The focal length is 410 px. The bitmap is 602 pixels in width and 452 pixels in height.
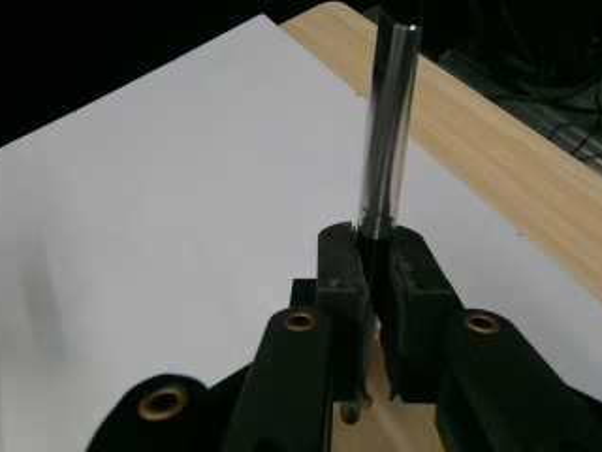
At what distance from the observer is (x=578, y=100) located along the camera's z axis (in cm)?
123.5

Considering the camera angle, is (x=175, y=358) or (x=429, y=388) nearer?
(x=429, y=388)

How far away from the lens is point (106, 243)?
356mm

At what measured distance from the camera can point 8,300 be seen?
346mm

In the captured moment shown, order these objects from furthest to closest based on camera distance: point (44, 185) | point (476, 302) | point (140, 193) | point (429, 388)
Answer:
1. point (44, 185)
2. point (140, 193)
3. point (476, 302)
4. point (429, 388)

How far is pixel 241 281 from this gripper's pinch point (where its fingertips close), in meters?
0.205

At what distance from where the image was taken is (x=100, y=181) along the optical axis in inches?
15.73

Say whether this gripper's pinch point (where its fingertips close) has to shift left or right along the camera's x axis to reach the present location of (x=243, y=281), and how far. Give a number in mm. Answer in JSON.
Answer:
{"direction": "left", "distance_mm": 57}

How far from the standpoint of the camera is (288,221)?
0.326 m

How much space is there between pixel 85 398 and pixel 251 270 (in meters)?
0.140

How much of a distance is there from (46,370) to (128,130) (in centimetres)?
24.1

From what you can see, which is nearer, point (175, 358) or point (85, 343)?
point (175, 358)

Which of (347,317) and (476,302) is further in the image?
(476,302)

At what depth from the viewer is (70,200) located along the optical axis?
0.395 m

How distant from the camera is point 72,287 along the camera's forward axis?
339mm

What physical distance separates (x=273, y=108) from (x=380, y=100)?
0.339 m

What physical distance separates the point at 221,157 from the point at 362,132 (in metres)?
0.131

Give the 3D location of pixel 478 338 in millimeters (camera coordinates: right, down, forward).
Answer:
(29, 18, 65)

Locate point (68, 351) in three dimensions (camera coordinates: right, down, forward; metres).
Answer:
(-0.170, 0.092, 0.308)

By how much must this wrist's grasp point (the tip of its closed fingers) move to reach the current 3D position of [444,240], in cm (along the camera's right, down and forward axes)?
(8.9, 0.2, 17.8)

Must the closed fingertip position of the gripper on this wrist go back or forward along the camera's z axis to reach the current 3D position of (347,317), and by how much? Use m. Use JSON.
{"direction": "back", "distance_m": 0.033}

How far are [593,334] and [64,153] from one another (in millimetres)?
486

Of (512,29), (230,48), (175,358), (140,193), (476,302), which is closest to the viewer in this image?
(476,302)

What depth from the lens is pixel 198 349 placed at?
11.18 inches

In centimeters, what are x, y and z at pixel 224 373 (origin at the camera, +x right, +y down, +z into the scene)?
(-5.0, 9.7, 27.1)

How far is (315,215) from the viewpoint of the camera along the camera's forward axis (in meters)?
0.323

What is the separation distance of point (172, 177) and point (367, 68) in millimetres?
237
